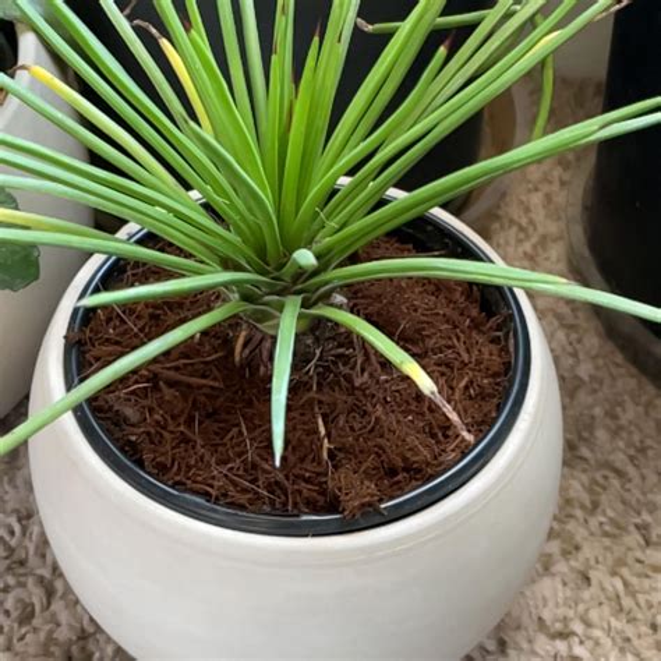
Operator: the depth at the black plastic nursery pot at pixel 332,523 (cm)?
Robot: 53.3 cm.
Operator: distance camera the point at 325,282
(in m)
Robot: 0.550 m.
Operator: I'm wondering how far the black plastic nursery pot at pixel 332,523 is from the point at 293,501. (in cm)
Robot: 2.1 cm.
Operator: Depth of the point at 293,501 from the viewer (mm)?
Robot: 549 mm.
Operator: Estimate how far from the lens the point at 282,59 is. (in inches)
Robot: 21.4 in.
